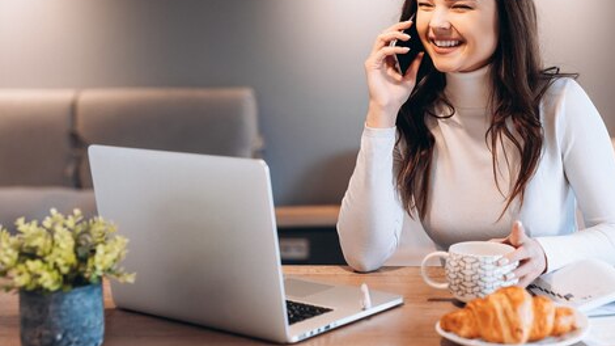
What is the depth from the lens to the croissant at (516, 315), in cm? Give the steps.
Edges: (440, 318), (577, 318)
True size across the view ≈ 19.0 cm
Size in the image = 577 - 440 = 137 px
Focal length ≈ 870 px
Distance from the camera = focal length × true size / size in the image = 870 × 19.0 / 137 = 120.7 cm
